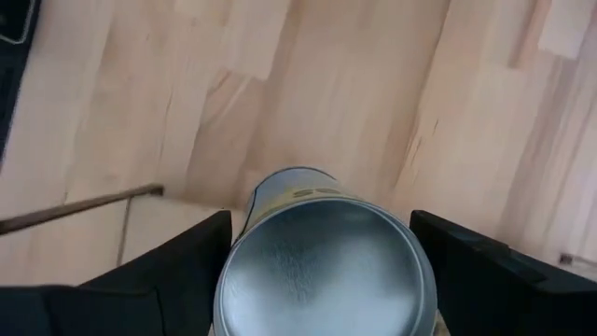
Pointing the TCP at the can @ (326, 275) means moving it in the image down.
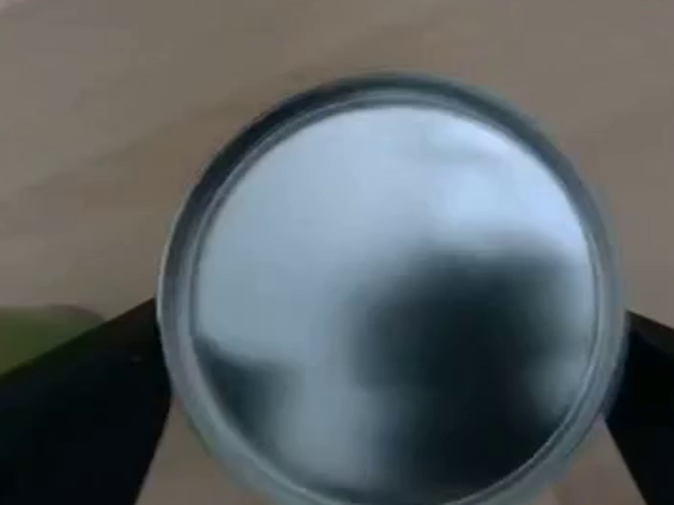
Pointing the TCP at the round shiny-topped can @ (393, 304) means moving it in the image up.
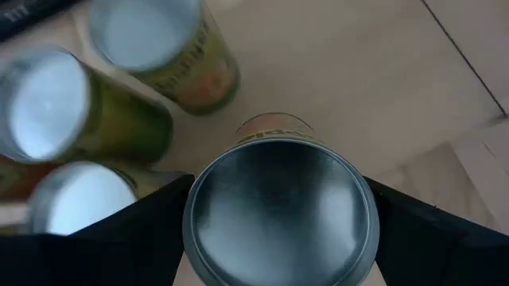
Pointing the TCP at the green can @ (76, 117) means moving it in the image up.
